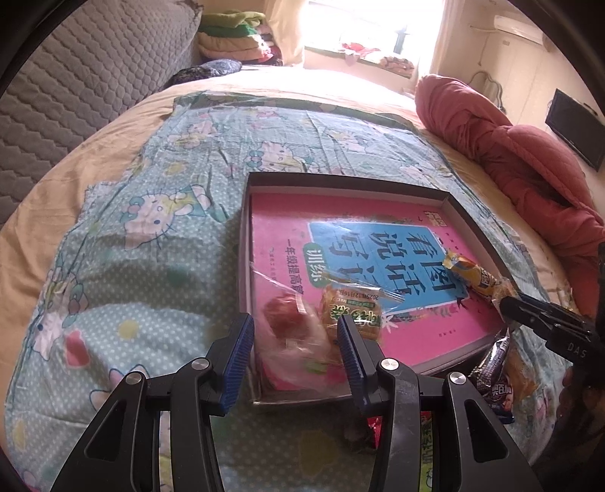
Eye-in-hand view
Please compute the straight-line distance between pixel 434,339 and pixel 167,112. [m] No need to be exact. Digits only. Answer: 0.66
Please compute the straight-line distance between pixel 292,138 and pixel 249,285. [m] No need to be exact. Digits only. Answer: 0.32
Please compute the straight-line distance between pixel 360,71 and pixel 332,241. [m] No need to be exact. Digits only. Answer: 2.93
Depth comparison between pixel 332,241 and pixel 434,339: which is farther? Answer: pixel 332,241
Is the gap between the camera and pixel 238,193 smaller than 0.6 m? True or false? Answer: true
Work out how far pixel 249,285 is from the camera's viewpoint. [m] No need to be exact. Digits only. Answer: 0.18
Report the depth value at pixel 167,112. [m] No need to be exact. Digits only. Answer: 0.42
